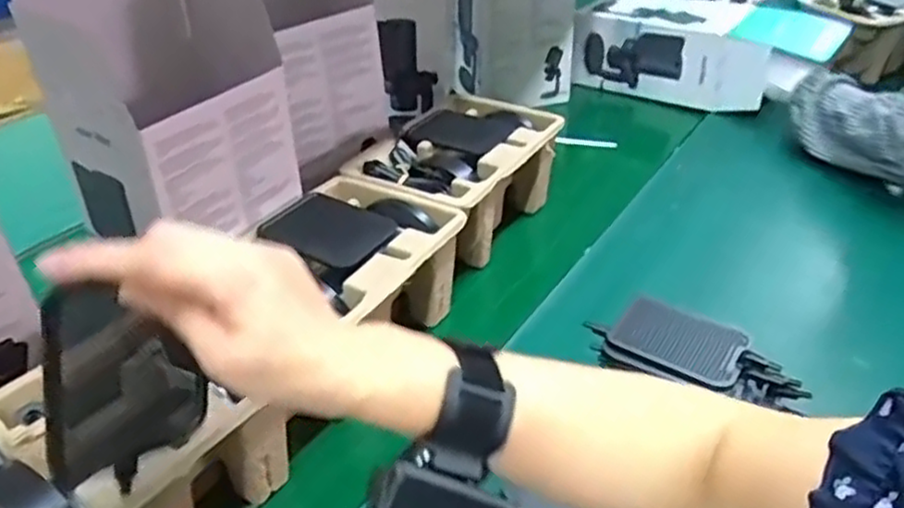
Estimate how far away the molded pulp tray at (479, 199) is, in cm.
79.6
